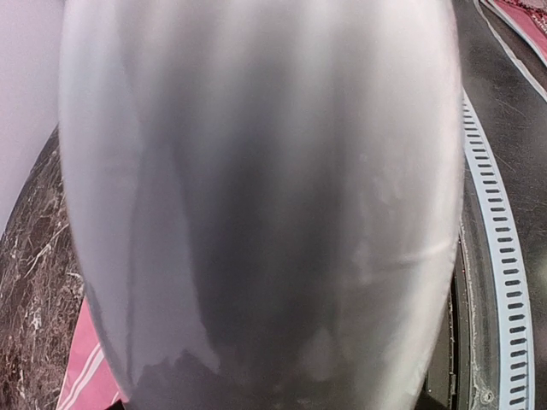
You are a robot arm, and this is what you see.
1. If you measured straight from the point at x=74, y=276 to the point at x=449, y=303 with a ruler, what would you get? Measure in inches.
17.1 inches
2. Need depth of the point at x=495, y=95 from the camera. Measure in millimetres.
298 millimetres
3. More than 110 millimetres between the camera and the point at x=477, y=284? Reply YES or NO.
YES
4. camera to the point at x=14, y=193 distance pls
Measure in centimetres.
49.3 centimetres
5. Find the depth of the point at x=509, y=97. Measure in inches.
11.4 inches
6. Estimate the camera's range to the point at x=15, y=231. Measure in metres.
0.424 metres
